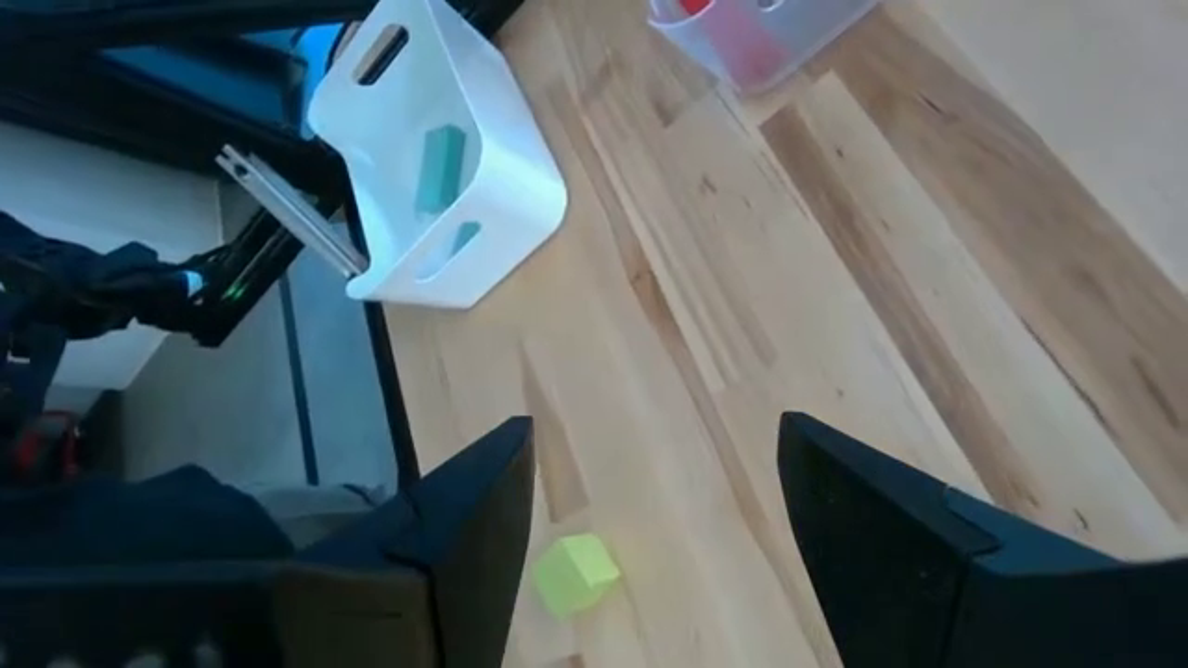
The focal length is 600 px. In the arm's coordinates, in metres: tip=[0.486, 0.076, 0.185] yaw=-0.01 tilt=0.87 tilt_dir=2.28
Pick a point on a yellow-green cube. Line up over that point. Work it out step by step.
Yellow-green cube: at (578, 574)
Where the gripper would land: (907, 469)
Gap right in the image ≈ -0.152 m
Gap up in the image ≈ -0.049 m
Image right, in the arm's axes = (cos(yaw), sin(yaw)) = (cos(-0.01), sin(-0.01)) = (1.000, -0.010)
Image up, in the arm's axes = (-sin(yaw), cos(yaw)) = (0.010, 1.000)
Move = gap right · image right + gap up · image up = -0.152 · (1.000, -0.010) + (-0.049) · (0.010, 1.000) = (-0.152, -0.047) m
Target = tip + move = (0.486, 0.076) + (-0.152, -0.047) = (0.334, 0.029) m
Length of the move = √((-0.152)² + (-0.047)²) = 0.159 m
Lined up before the move (within 0.02 m)? 0.159 ≥ 0.02, so no
